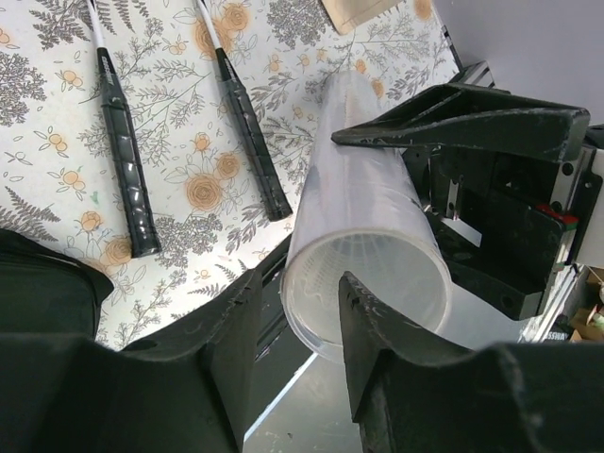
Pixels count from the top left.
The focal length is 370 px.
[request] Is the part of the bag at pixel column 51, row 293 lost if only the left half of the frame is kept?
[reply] No.
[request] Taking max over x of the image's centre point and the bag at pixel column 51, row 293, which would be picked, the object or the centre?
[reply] The centre.
